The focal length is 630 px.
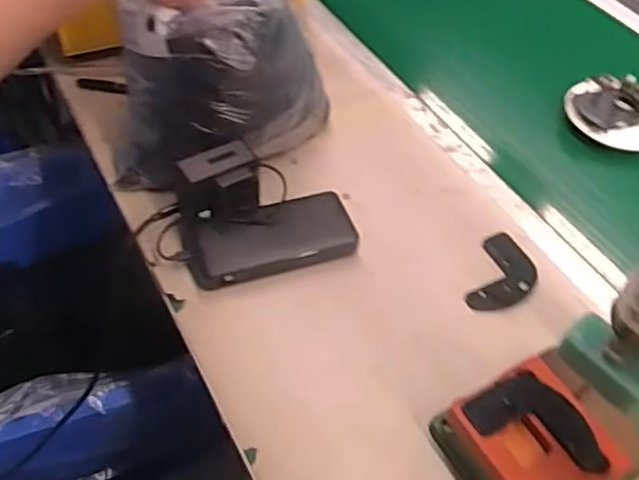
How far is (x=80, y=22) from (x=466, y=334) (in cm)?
57.3

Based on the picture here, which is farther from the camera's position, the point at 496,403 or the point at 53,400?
the point at 53,400

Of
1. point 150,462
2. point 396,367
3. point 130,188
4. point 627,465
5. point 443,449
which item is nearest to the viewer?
point 627,465

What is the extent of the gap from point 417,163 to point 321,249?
0.583ft

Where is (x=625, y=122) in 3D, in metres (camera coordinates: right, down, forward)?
(0.362, -0.139, 0.751)

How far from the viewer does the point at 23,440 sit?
65.9 centimetres

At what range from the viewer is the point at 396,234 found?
0.65 m

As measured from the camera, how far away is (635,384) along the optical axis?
388 mm

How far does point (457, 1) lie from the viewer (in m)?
1.12

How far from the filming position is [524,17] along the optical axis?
1.07 metres

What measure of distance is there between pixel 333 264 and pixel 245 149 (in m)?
0.14

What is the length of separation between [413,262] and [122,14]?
362mm

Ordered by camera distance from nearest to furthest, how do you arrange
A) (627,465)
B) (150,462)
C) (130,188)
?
(627,465) < (130,188) < (150,462)

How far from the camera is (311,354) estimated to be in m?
0.56

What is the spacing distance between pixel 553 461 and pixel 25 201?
2.441 ft

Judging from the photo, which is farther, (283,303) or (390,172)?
(390,172)

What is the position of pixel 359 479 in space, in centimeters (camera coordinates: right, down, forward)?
(3.1, 18.7, 49.4)

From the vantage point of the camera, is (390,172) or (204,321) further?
(390,172)

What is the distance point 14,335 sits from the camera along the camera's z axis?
0.90 metres

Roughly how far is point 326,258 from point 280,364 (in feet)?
0.37

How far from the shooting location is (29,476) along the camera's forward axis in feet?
2.27

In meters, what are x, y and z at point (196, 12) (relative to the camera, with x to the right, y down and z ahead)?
(-0.109, -0.202, 0.564)

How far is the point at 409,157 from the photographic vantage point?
28.08 inches
